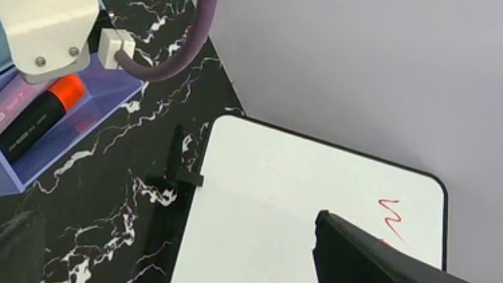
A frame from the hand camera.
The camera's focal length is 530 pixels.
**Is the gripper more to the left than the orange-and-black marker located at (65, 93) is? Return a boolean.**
false

